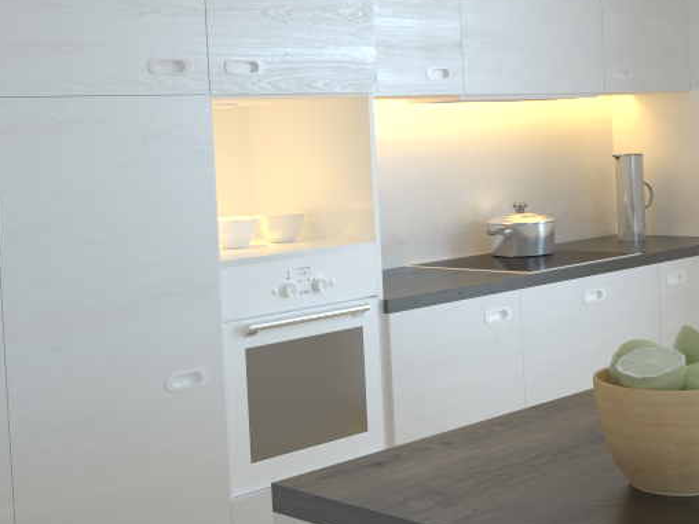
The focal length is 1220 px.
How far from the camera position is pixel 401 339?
358cm

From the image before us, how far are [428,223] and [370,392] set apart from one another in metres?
1.12

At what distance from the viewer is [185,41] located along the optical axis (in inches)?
119

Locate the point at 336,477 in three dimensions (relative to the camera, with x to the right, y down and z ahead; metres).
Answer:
(-0.02, 0.30, 1.71)

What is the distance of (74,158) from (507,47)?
187cm

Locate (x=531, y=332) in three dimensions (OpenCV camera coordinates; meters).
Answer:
(0.59, 0.23, 4.00)

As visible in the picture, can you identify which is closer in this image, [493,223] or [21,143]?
[21,143]

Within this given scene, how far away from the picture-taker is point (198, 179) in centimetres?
306

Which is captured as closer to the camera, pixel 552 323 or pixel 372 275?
pixel 372 275

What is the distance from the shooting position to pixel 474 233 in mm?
4677

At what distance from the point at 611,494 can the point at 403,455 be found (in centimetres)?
35

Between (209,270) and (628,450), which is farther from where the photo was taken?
(209,270)

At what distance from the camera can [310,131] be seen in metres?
3.68

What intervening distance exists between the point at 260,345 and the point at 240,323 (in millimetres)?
94

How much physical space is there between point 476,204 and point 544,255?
0.34 m

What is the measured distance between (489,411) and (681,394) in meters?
2.39

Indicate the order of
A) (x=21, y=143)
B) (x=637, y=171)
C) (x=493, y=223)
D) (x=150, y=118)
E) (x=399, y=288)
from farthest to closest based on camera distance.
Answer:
(x=637, y=171), (x=493, y=223), (x=399, y=288), (x=150, y=118), (x=21, y=143)

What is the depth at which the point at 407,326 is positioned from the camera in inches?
142

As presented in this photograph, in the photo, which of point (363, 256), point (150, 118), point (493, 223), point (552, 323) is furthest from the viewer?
point (493, 223)

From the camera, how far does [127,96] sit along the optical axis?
291 cm

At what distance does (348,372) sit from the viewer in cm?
347

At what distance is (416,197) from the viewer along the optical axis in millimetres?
4452

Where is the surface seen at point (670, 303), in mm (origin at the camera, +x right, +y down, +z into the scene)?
(1197, 152, 4558)
